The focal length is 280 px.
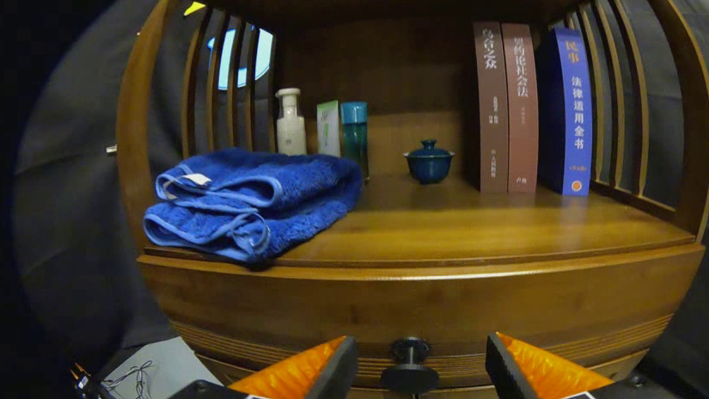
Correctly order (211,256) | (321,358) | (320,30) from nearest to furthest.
(321,358)
(211,256)
(320,30)

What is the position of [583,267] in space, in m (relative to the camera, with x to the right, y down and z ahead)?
(0.135, 0.045, 0.122)

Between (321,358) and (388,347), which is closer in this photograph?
(321,358)

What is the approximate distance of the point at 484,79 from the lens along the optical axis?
0.29m

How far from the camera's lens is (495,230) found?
19.2 cm

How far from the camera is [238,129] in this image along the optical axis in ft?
1.32

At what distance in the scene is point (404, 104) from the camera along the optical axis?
0.46 meters

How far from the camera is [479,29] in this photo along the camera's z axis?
0.882ft

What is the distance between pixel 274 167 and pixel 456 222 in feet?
0.57

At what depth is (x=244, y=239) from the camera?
0.17 metres

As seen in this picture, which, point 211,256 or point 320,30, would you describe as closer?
point 211,256

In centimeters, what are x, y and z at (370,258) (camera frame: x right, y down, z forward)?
(0.9, 4.2, 17.1)

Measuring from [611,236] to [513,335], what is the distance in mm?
117

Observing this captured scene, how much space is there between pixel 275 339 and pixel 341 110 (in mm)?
334

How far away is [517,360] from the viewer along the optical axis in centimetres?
8.8

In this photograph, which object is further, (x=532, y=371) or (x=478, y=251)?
(x=478, y=251)

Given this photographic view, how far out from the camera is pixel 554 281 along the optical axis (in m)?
0.13

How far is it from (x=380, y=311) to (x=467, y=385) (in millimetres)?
107

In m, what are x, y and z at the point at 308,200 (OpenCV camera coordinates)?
(-0.040, 0.001, 0.241)

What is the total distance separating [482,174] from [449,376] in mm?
261

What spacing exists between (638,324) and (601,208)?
0.15 meters

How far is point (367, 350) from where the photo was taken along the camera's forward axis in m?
0.17

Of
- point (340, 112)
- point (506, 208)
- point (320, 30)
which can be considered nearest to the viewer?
point (506, 208)
